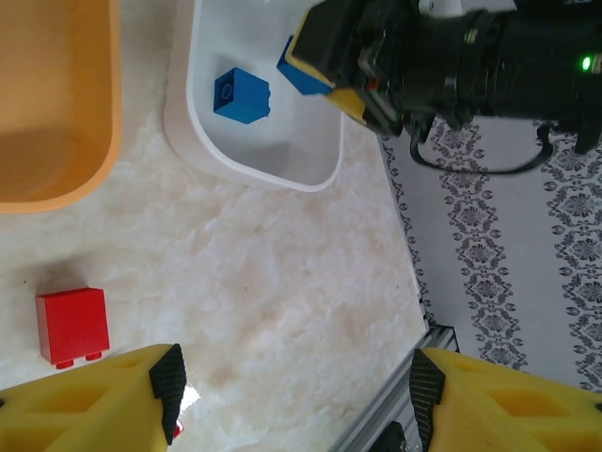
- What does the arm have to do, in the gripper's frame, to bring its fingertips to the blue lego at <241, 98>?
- Left by 4.9 cm, then up by 3.4 cm, then forward by 26.4 cm
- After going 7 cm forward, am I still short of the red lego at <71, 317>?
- Yes
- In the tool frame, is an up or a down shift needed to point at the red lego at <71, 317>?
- Down
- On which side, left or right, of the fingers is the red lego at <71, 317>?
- Left
